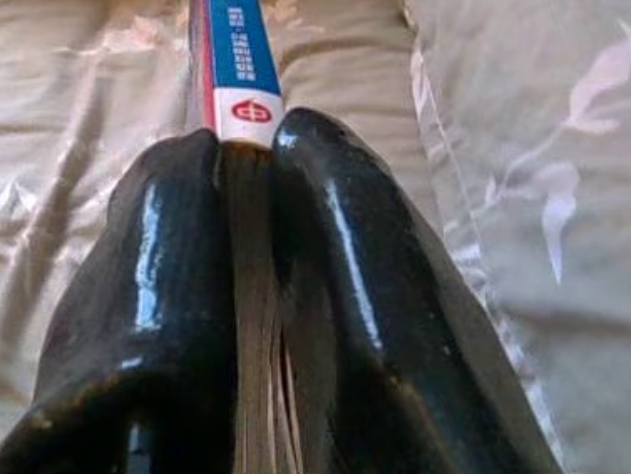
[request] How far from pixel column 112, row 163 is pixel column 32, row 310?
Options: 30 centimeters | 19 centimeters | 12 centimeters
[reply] 12 centimeters
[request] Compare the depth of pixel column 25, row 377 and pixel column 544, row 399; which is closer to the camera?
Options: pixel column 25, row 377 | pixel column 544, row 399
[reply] pixel column 544, row 399
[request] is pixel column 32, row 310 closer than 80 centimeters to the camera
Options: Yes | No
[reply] Yes
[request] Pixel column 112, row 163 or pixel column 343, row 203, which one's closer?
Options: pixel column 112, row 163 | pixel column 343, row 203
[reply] pixel column 343, row 203
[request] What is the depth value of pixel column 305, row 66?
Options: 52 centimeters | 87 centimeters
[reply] 52 centimeters
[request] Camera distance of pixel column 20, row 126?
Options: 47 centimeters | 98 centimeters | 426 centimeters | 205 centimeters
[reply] 47 centimeters
